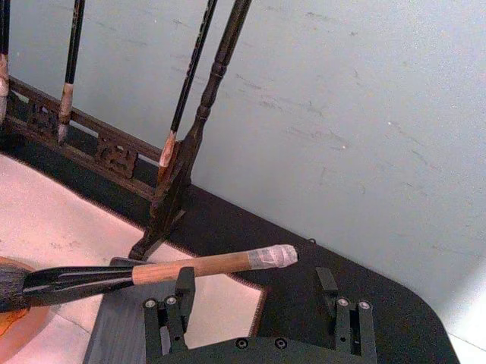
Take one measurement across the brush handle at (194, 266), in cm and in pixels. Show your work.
Real size ≈ 11.3 cm
Edge pixels: (132, 274), (296, 254)
Size in the image = √((296 − 132)² + (274 − 254)²) = 165 px
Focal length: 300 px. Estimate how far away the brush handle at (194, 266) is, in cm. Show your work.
Depth = focal length × real size ÷ size in the image = 300 × 11.3 ÷ 165 = 20.5 cm
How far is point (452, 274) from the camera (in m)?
0.44
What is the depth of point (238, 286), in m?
0.33
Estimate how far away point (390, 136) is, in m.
0.39
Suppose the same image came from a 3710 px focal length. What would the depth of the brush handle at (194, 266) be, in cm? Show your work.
Depth = focal length × real size ÷ size in the image = 3710 × 11.3 ÷ 165 = 254.1 cm
